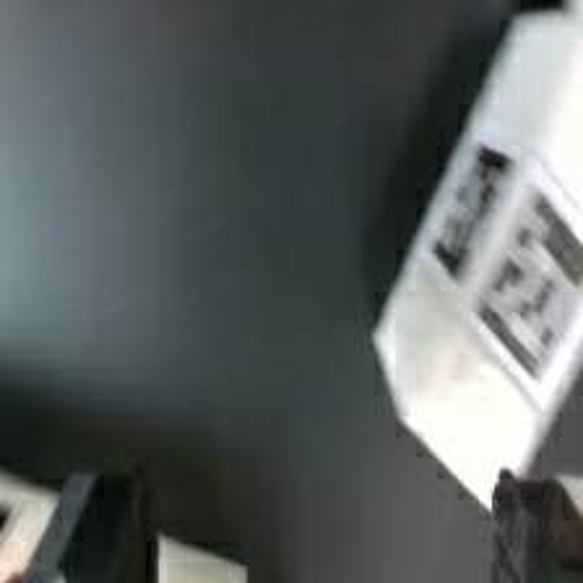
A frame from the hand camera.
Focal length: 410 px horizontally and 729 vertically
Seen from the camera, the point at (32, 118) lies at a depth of 11.1 cm.
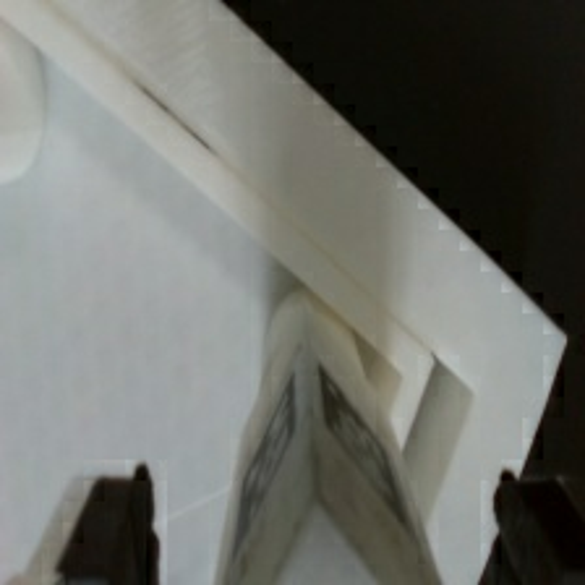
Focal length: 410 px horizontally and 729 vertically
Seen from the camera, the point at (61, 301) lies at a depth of 14.0 cm.
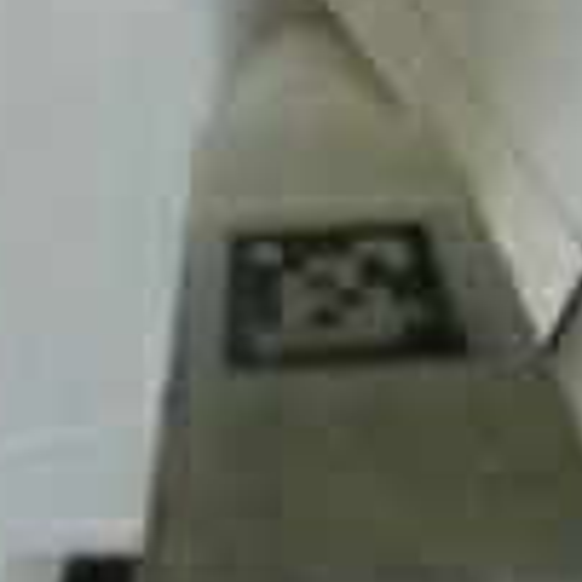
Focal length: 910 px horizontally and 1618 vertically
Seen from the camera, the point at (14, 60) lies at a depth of 13.9 cm.
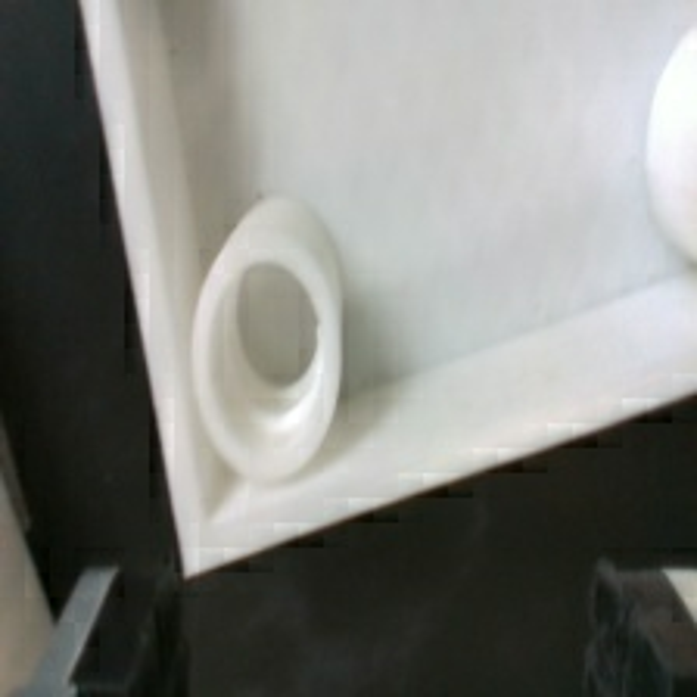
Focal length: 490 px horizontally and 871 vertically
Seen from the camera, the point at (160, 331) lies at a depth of 10.4 cm.
